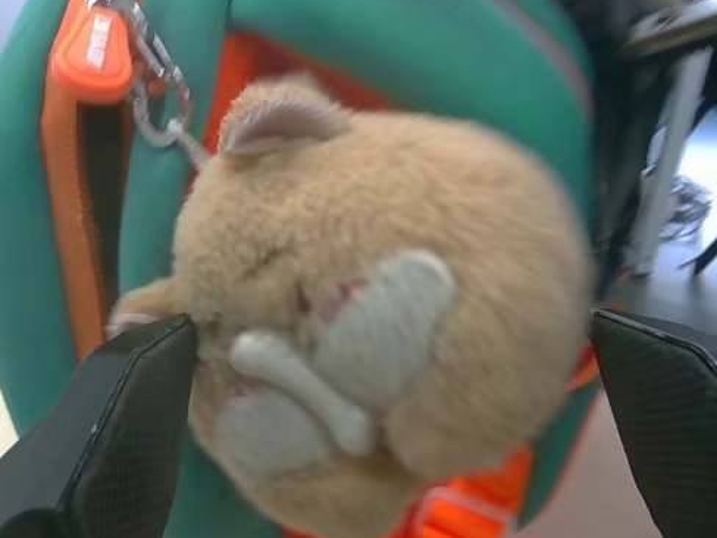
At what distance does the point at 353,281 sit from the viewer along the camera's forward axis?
8.8 cm

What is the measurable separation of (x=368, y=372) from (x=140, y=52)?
0.250ft

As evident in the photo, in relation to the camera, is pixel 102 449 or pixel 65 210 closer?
pixel 102 449

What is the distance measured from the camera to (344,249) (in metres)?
0.089

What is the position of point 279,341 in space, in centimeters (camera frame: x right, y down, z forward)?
(-1.3, 1.2, 9.3)

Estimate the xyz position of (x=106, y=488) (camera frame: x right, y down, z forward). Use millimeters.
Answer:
(-28, 24, 62)

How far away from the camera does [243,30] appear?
113mm

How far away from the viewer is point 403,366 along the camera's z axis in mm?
88

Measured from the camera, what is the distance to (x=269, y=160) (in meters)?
0.097

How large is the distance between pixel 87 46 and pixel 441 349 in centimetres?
8.7

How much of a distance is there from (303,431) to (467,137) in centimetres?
5.6

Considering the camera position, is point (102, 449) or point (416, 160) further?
point (416, 160)

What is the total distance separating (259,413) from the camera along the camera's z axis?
96mm

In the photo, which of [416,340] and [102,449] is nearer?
[102,449]

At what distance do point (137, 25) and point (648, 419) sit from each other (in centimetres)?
11.3

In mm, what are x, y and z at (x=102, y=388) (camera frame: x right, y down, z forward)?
(-31, 15, 69)

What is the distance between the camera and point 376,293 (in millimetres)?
87

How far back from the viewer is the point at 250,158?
0.319 ft

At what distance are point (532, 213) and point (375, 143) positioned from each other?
0.090 ft

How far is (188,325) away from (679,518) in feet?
0.258

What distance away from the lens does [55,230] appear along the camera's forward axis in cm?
11.6
